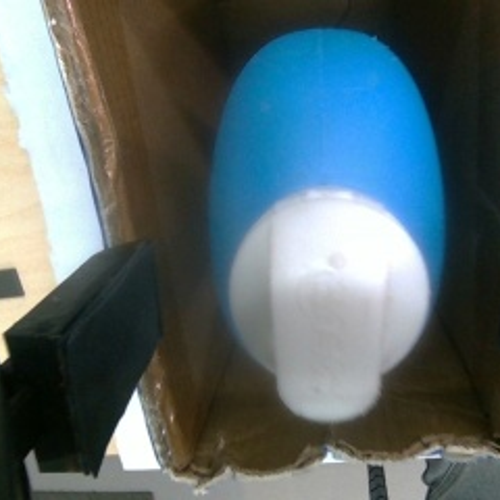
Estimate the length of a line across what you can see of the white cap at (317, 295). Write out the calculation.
Actual span ≈ 3.1 cm
Edge pixels: (242, 245), (405, 354)
Apparent span = √((405 − 242)² + (354 − 245)²) = 196 px
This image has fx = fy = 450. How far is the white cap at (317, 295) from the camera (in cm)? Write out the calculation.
Depth = focal length × actual span / apparent span = 450 × 3.1 / 196 = 7.1 cm
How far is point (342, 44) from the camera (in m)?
0.085
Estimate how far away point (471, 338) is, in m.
0.128
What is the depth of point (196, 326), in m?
0.147
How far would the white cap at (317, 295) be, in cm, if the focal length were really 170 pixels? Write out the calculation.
Depth = focal length × actual span / apparent span = 170 × 3.1 / 196 = 2.7 cm
